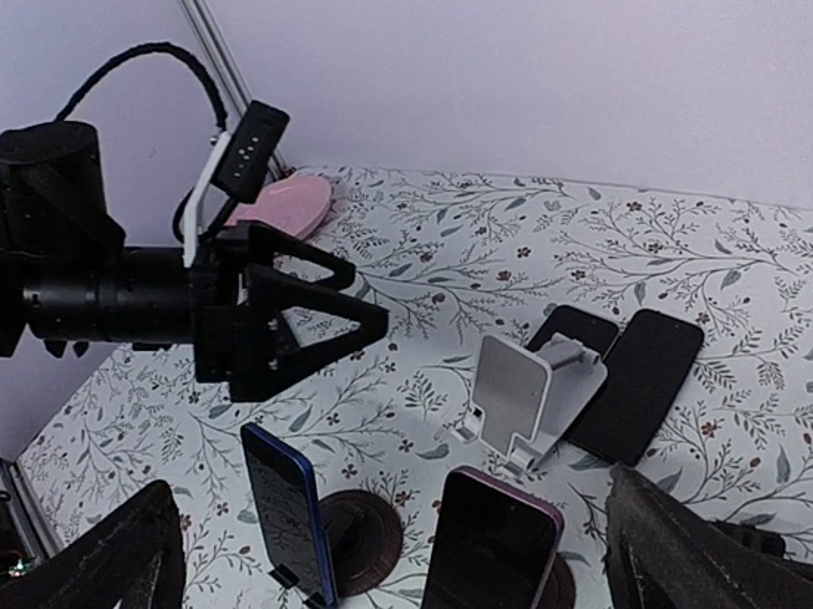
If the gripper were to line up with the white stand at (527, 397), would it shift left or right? right
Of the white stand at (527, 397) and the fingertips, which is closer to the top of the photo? the white stand at (527, 397)
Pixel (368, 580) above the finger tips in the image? no
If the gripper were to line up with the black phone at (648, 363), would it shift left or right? right
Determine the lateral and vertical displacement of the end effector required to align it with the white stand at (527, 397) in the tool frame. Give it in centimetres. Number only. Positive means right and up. [9.4, -13.8]
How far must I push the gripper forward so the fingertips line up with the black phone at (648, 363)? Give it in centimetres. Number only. 23.8
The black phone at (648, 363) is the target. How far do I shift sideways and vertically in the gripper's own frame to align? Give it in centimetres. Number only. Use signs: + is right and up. [21.8, -15.6]
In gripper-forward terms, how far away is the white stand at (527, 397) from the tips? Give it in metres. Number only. 0.188
